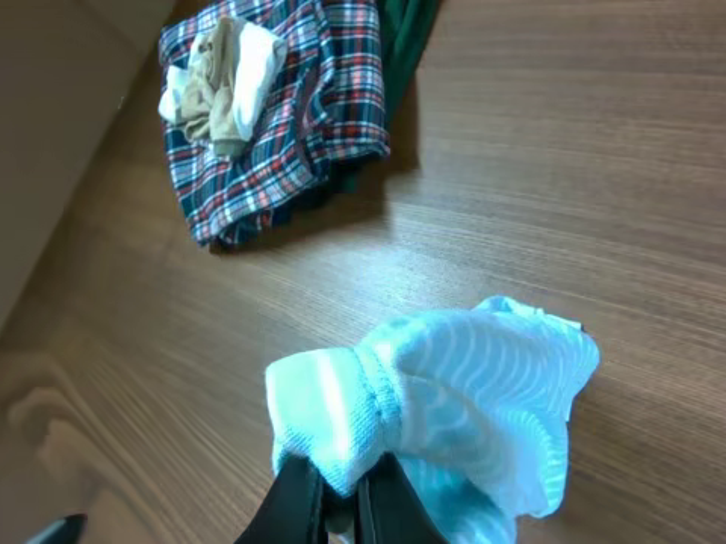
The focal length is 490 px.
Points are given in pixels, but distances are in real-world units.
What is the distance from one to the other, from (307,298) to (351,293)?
46 mm

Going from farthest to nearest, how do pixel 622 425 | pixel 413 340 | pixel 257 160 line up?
pixel 257 160
pixel 622 425
pixel 413 340

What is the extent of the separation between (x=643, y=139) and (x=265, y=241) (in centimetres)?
33.9

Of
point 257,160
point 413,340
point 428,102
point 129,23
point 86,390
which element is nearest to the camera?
point 413,340

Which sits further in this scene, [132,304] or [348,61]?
[132,304]

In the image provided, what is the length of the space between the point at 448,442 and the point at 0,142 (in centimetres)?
73.0

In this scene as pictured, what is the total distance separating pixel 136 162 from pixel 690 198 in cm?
62.2

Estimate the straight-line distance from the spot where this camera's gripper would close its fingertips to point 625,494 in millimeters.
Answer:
275

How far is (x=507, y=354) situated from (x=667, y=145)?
304 mm

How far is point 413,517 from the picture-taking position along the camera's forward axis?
6.1 centimetres

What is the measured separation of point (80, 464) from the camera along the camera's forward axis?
1.706 feet

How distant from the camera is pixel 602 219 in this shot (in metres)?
0.353

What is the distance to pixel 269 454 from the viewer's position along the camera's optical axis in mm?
417

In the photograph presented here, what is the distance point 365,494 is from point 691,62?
0.420 meters

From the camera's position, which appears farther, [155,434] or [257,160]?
[155,434]

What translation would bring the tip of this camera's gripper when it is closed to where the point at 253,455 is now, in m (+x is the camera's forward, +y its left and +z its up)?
(0.328, 0.093, -0.125)

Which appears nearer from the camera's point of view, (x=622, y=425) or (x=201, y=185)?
(x=622, y=425)

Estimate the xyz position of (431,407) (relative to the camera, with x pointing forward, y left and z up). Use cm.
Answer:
(10.3, -1.4, -2.8)

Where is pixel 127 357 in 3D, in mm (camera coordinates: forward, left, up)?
(538, 263, -95)

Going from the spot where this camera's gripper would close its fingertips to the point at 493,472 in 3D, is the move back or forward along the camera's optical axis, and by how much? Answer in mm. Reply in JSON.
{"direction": "forward", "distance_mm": 23}

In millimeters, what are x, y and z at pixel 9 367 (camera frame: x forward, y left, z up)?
(642, 476, -130)

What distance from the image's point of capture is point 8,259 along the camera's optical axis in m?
0.664

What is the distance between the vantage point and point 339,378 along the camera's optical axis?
0.090 m

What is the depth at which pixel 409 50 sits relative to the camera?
470 millimetres

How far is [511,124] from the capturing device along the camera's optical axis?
41.1 cm

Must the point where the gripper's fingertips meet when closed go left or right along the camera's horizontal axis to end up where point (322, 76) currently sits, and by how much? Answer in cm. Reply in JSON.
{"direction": "left", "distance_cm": 3.2}

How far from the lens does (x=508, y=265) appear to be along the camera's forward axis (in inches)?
14.73
